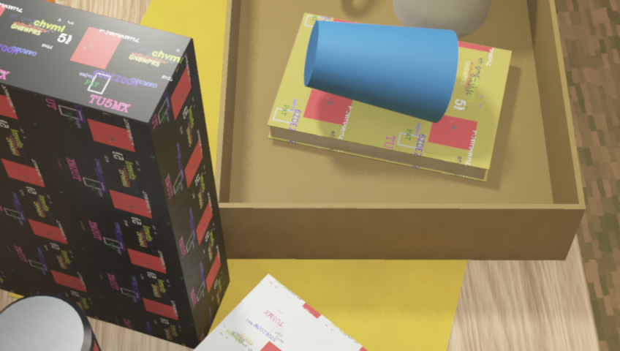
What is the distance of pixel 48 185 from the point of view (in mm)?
637

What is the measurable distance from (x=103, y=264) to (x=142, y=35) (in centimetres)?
19.2

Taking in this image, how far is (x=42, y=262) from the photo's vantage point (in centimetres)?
73.8

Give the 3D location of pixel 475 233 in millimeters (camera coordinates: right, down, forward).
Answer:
(120, 42, 784)

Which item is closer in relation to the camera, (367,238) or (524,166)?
(367,238)

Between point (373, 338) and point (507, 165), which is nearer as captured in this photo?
point (373, 338)

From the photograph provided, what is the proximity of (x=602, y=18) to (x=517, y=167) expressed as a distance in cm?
101.0

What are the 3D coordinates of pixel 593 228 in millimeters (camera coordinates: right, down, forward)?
(410, 77, 1568)

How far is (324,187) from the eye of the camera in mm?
851

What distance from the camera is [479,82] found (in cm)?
88.2

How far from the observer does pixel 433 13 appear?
2.968 feet

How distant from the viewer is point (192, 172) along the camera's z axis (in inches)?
25.19

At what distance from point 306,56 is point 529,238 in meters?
0.220

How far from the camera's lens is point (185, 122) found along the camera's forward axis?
1.971ft

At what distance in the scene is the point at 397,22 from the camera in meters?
0.943

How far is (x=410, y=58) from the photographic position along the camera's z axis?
80.3cm

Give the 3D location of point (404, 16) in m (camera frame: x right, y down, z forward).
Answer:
(0.081, -0.137, 0.931)

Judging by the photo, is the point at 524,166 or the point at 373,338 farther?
the point at 524,166

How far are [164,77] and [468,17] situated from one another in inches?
16.45

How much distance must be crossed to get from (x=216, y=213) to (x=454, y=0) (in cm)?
30.0

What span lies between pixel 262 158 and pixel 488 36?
9.02 inches
